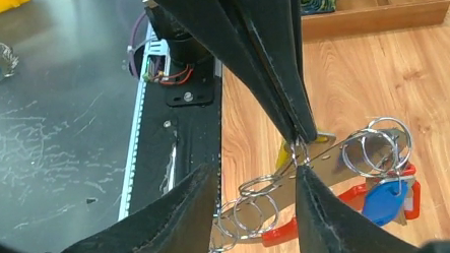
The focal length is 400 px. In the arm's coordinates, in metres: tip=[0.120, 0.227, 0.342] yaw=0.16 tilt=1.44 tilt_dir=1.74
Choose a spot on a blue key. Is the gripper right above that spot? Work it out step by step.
Blue key: at (383, 201)
Going straight down, the gripper lands at: (264, 230)
Gap right in the image ≈ 0.058 m
Gap up in the image ≈ 0.007 m
Image right, in the arm's axes = (cos(yaw), sin(yaw)) = (cos(0.16), sin(0.16)) = (0.987, 0.159)
Image up, in the arm's axes = (-sin(yaw), cos(yaw)) = (-0.159, 0.987)
Move = gap right × image right + gap up × image up = 0.058 × (0.987, 0.159) + 0.007 × (-0.159, 0.987) = (0.056, 0.016) m
Target = tip + move = (0.120, 0.227) + (0.056, 0.016) = (0.176, 0.243) m
Length of the move = √(0.056² + 0.016²) = 0.058 m
Lined up (within 0.02 m)? 0.058 ≥ 0.02, so no
